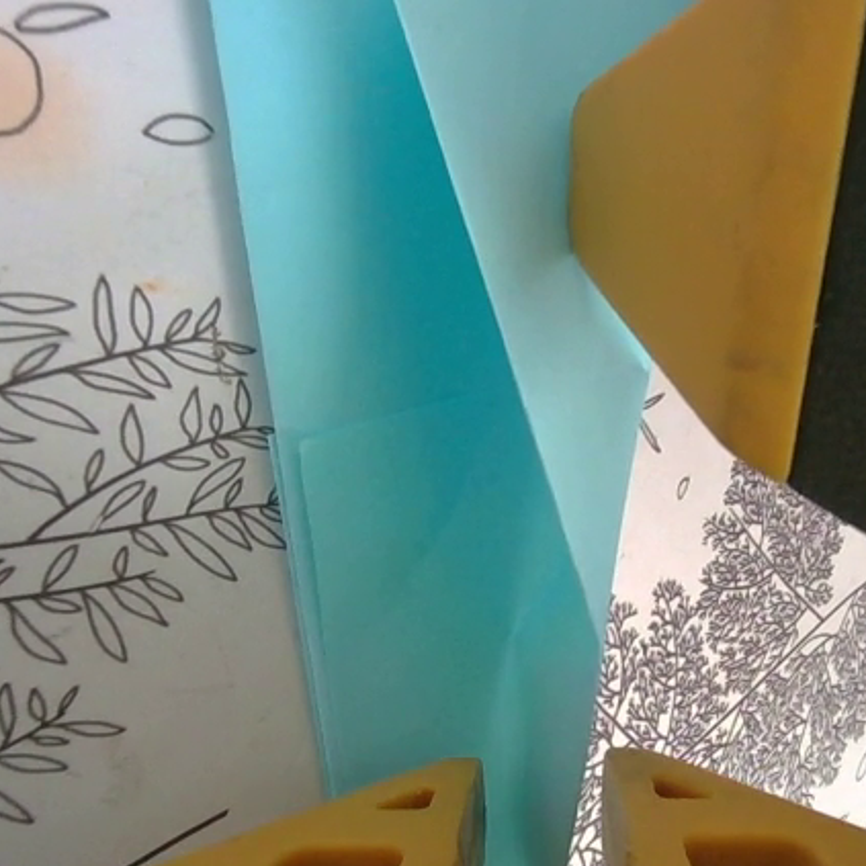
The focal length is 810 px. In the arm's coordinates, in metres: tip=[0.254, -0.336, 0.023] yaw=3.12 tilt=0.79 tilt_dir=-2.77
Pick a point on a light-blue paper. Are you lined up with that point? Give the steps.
Light-blue paper: pixel (414, 512)
Spot straight below the gripper: (470, 750)
Gap right in the image ≈ -0.007 m
Gap up in the image ≈ 0.032 m
Image right, in the arm's axes = (cos(yaw), sin(yaw)) = (cos(3.12), sin(3.12)) = (-1.000, 0.022)
Image up, in the arm's axes = (-sin(yaw), cos(yaw)) = (-0.022, -1.000)
Move = gap right × image right + gap up × image up = -0.007 × (-1.000, 0.022) + 0.032 × (-0.022, -1.000) = (0.006, -0.032) m
Target = tip + move = (0.254, -0.336) + (0.006, -0.032) = (0.260, -0.368) m
Distance to move = √(0.006² + (-0.032)²) = 0.033 m
Lined up (within 0.02 m)? 0.033 ≥ 0.02, so no
